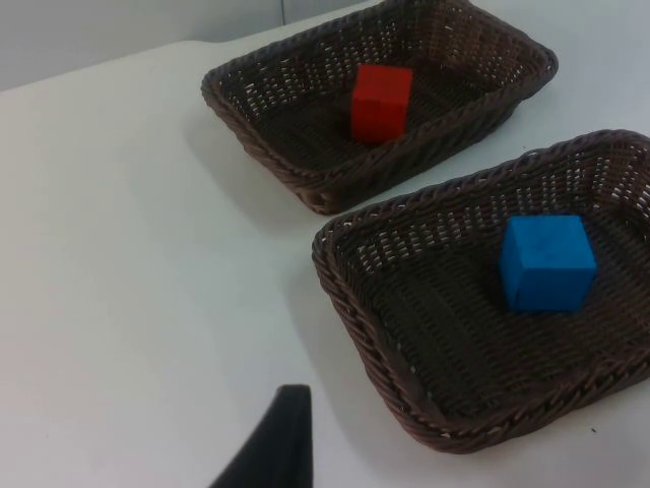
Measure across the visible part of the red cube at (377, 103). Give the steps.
Physical size ≈ 4.8 cm
Edges: (353, 100), (407, 108)
Size in pixels = √((407 − 353)² + (108 − 100)²) = 55 px
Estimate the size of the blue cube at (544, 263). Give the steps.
Physical size ≈ 6.9 cm
Edges: (500, 263), (595, 263)
Size in pixels = 595 − 500 = 95 px
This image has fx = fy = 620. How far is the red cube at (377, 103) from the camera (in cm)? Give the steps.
Distance = focal length × physical size ÷ size in pixels = 620 × 4.8 ÷ 55 = 54.1 cm
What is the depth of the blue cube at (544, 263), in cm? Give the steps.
Distance = focal length × physical size ÷ size in pixels = 620 × 6.9 ÷ 95 = 45.0 cm
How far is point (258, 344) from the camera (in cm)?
46.1
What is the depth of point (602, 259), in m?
0.49
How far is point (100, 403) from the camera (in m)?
0.43
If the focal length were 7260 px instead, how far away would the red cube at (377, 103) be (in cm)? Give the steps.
Distance = focal length × physical size ÷ size in pixels = 7260 × 4.8 ÷ 55 = 633.6 cm
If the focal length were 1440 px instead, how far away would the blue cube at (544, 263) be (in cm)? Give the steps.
Distance = focal length × physical size ÷ size in pixels = 1440 × 6.9 ÷ 95 = 104.6 cm
